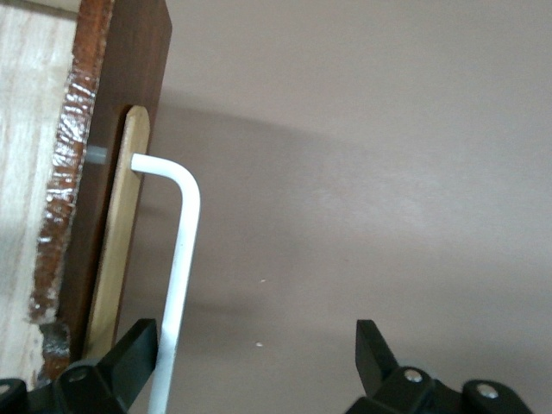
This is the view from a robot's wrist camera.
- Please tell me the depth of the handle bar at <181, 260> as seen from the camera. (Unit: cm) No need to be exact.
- 13cm
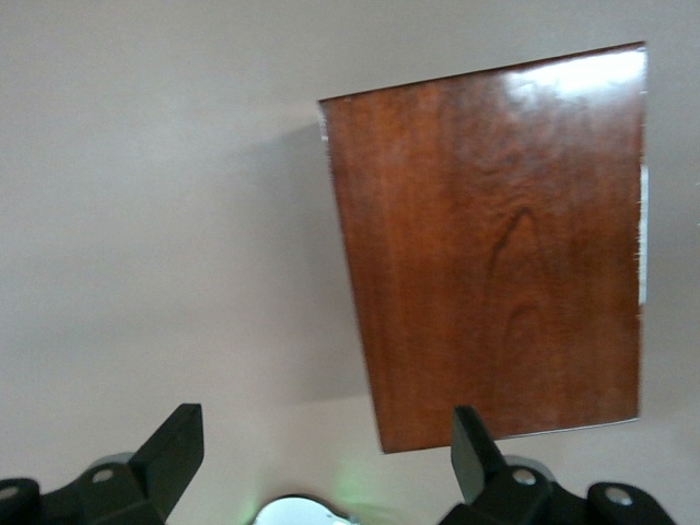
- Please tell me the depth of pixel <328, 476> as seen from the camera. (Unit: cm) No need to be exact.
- 70cm
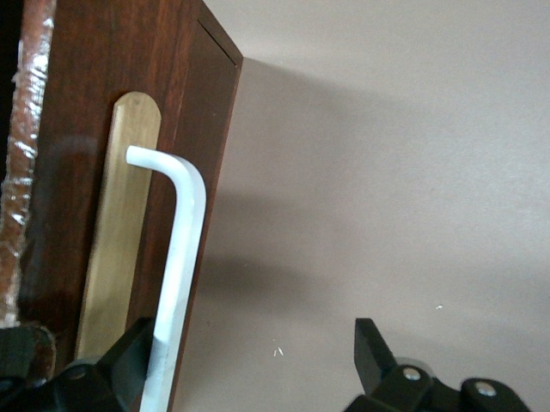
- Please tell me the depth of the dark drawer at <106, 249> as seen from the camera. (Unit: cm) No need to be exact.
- 14cm
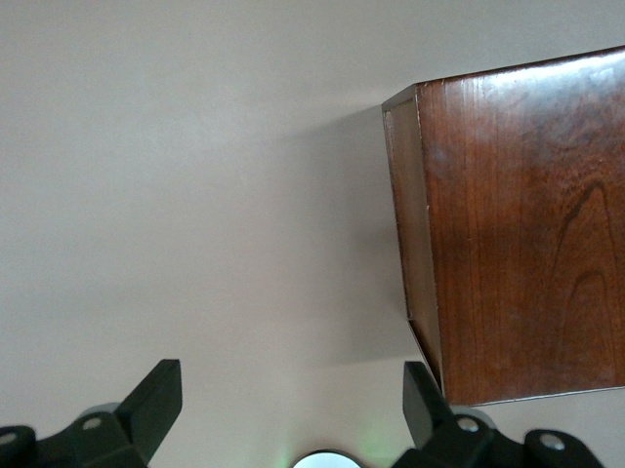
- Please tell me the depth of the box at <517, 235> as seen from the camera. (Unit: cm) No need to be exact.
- 36cm
